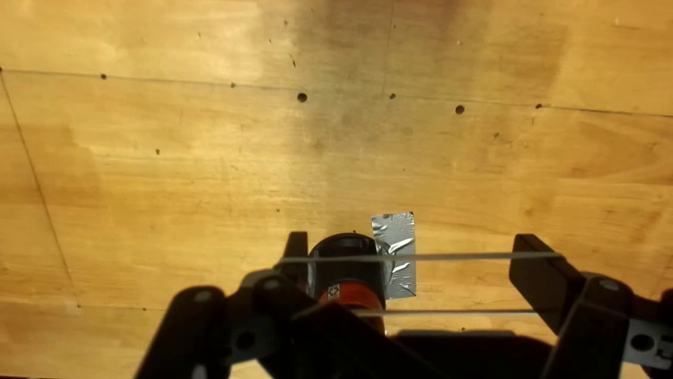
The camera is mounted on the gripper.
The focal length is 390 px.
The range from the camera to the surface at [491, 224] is 44.4 cm.
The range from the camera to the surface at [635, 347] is 11.2 cm.
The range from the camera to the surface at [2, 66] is 37.4 cm.
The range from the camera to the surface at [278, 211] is 44.1 cm.
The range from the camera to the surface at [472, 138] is 39.6 cm.
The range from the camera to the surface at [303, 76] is 37.0 cm.
